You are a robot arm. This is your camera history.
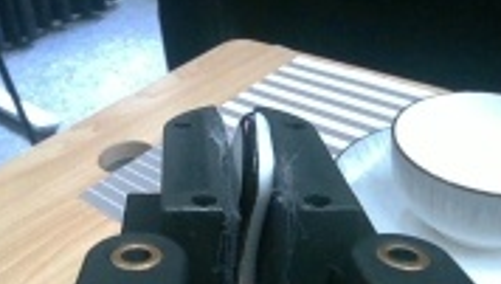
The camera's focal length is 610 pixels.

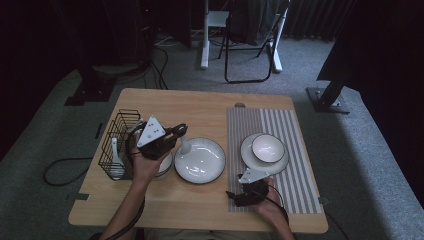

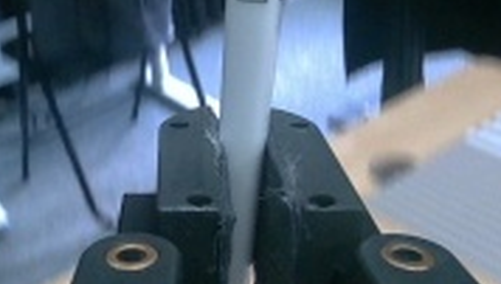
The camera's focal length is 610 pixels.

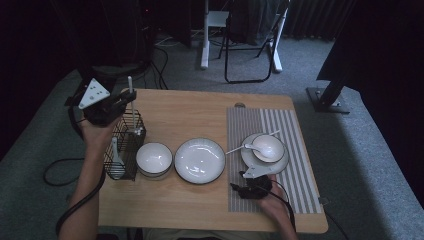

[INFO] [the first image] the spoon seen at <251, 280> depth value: 0.09 meters
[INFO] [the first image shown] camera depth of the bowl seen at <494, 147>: 0.42 meters
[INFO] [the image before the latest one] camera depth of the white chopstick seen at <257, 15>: 0.09 meters
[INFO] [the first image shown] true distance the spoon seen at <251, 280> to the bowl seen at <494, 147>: 0.36 meters
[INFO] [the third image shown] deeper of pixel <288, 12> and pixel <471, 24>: pixel <288, 12>
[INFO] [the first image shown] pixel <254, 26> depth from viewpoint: 1.69 meters
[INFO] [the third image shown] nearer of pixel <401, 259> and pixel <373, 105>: pixel <401, 259>
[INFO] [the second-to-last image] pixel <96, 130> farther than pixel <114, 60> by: 0.59 meters
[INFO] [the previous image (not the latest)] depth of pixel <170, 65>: 2.32 meters
